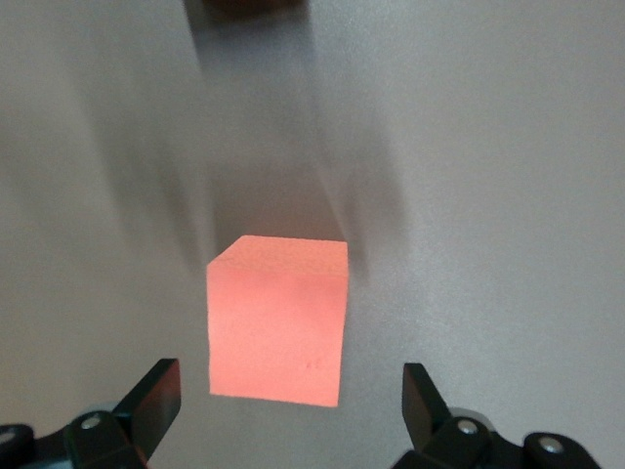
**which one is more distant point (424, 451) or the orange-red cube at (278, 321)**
The orange-red cube at (278, 321).

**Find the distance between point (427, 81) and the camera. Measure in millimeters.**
194 mm.

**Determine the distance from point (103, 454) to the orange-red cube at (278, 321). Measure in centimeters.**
8.5 cm.

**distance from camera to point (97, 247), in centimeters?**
22.5 cm.

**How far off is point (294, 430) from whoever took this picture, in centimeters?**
24.0 cm.

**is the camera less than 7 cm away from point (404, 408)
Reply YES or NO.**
NO.

